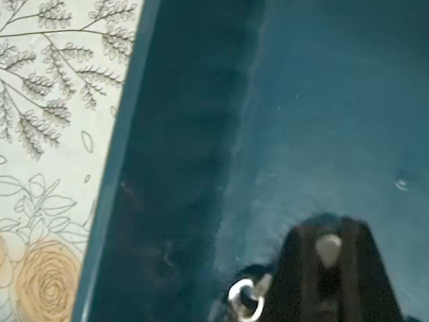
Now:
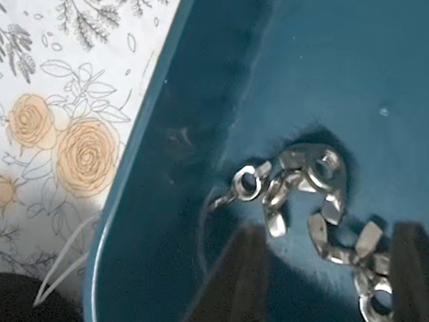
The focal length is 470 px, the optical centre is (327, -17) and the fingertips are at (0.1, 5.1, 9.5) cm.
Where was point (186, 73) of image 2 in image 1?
[155, 172]
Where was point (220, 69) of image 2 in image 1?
[197, 162]
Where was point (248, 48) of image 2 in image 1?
[227, 130]
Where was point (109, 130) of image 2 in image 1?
[74, 253]
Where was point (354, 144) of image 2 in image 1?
[371, 230]
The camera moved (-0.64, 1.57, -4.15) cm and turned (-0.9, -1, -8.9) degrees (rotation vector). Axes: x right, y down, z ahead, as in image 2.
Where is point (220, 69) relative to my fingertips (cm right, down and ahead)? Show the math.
Match in image 1: (197, 162)
Lens distortion: small
With the camera's turn undone = (197, 162) rotated by (0.9, 1, 8.9) degrees = (181, 131)
Parallax in y = 131 − 69 = 62 px
Pixels from centre = 131 − (-17) = 148 px
Depth = (focal length × move down − pixels from centre × move ahead) / parallax = (470 × 1.57 − 148 × (-4.15)) / 62 = (737.9 − (-614.2)) / 62 = 1352.1 / 62 = 21.8 cm
Right of the camera ≈ -4.9 cm
Down from the camera ≈ 3.7 cm
Offset = (right, down, depth) − fingertips = (-4.9, 3.7, 21.8) − (0.1, 5.1, 9.5) = (-5.0, -1.4, 12.3) cm
Between the fingers? no
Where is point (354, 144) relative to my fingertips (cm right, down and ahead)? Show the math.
Match in image 1: (371, 230)
Lens distortion: small
With the camera's turn undone = (371, 230) rotated by (0.9, 1, 8.9) degrees = (341, 225)
Parallax in y = 225 − 144 = 81 px
Pixels from centre = 225 − (-17) = 242 px
Depth = (focal length × move down − pixels from centre × move ahead) / parallax = (470 × 1.57 − 242 × (-4.15)) / 81 = (737.9 − (-1004.3)) / 81 = 1742.2 / 81 = 21.5 cm
Right of the camera ≈ 1.2 cm
Down from the camera ≈ 6.9 cm
Offset = (right, down, depth) − fingertips = (1.2, 6.9, 21.5) − (0.1, 5.1, 9.5) = (1.1, 1.8, 12.0) cm
Between the fingers? no
